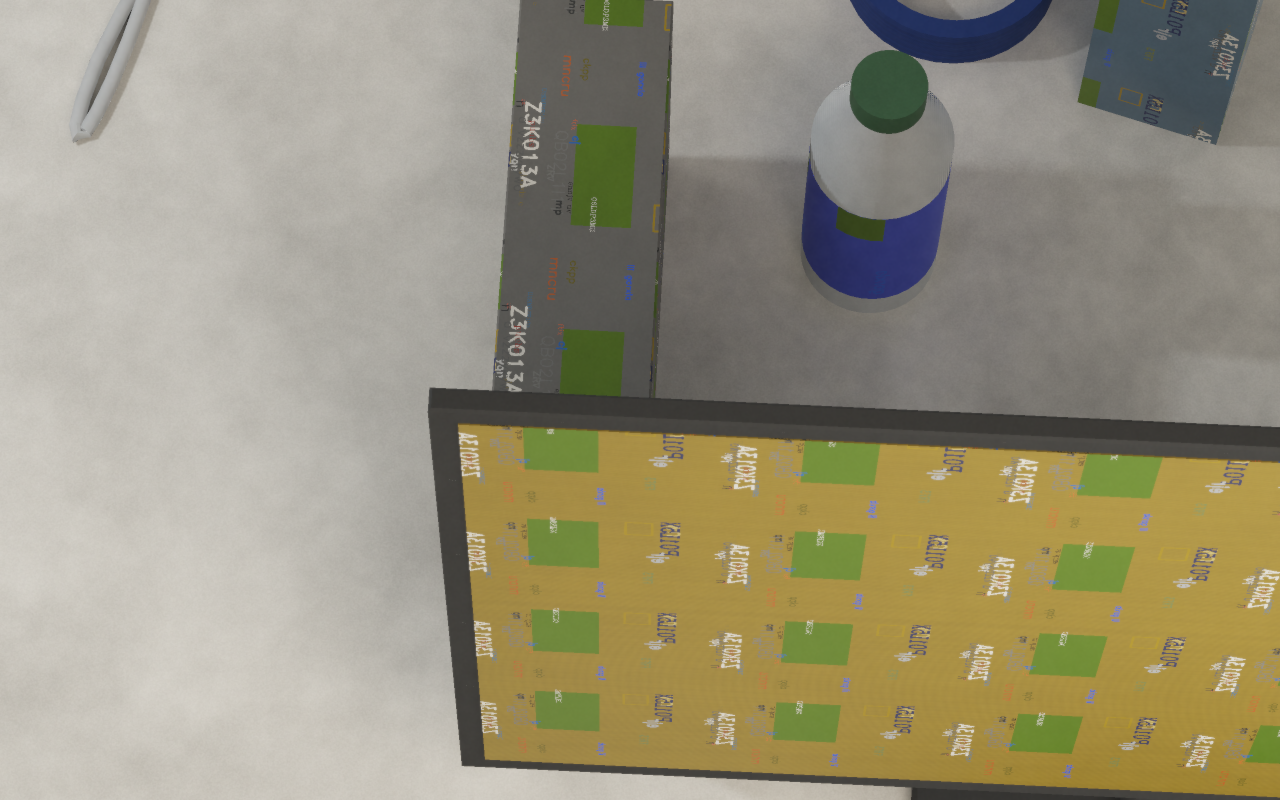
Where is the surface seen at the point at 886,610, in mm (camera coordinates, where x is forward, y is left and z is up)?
(1516, -82, -70)

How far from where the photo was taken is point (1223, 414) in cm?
188.0

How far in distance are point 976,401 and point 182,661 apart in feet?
1.129

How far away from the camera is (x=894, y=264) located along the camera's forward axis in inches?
72.95

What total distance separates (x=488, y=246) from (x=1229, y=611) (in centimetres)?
50.0

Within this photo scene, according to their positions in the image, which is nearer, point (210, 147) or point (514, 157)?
point (514, 157)

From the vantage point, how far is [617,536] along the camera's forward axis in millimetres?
1463

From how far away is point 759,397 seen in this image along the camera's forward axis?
188.2 centimetres

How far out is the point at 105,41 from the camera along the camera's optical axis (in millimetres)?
1935

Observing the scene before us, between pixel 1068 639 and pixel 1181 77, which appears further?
pixel 1181 77

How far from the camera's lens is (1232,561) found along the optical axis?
4.781 ft

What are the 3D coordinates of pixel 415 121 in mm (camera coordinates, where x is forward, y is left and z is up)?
(1929, 95, 118)

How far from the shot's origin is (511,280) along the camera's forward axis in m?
1.741

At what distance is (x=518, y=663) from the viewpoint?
5.196ft

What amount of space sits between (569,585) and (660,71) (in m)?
0.330

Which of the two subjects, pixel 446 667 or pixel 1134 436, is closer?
pixel 1134 436

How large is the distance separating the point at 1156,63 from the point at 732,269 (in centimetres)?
19.6
